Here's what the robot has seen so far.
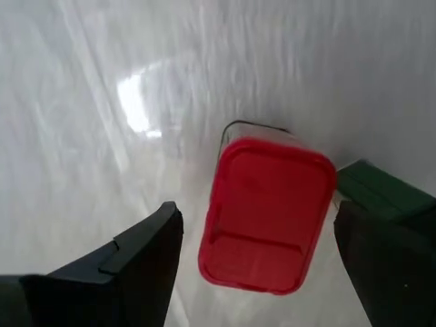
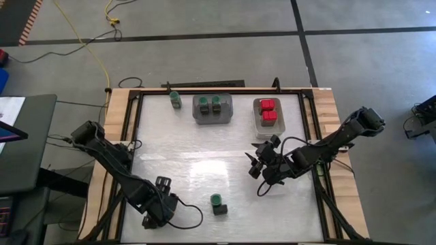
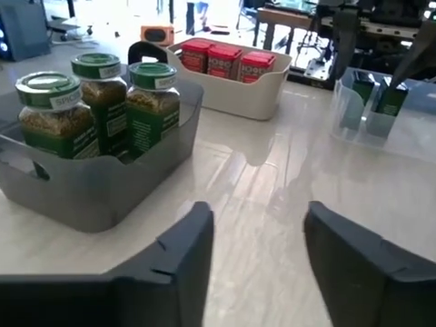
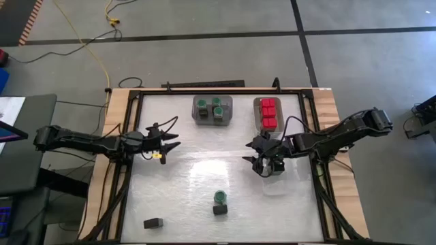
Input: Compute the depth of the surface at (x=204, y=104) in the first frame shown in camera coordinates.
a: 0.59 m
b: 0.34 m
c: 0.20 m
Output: c
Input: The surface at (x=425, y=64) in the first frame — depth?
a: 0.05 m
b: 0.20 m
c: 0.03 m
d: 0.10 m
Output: b
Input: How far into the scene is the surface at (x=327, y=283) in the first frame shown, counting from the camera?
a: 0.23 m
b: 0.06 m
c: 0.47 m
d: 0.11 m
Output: a
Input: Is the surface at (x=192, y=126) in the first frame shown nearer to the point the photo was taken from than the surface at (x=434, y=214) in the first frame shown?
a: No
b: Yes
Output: a
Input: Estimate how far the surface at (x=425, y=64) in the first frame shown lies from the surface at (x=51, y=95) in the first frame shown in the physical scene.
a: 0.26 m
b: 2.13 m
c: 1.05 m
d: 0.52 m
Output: a
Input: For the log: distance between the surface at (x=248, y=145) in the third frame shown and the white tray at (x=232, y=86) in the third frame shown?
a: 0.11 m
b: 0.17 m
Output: a
